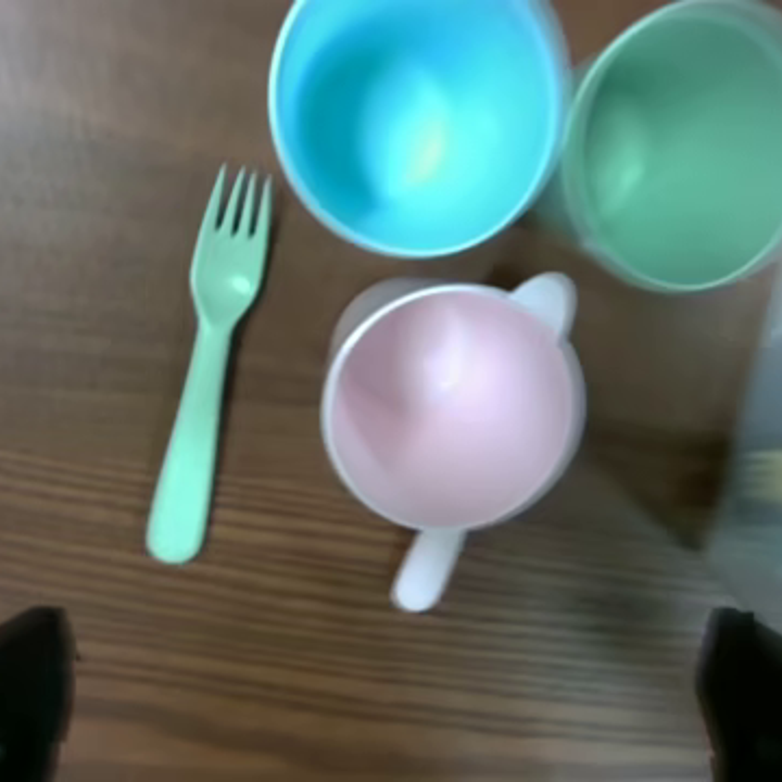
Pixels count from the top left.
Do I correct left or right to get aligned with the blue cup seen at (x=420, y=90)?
right
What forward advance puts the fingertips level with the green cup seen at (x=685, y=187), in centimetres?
18.0
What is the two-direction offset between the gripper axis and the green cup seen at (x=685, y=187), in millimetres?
103 to the right and 29 up
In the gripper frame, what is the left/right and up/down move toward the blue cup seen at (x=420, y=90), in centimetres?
1.1 to the right and 5.9 up
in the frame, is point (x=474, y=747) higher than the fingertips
no
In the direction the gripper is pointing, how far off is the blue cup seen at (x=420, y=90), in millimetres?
200
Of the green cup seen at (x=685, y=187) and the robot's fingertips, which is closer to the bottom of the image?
the robot's fingertips
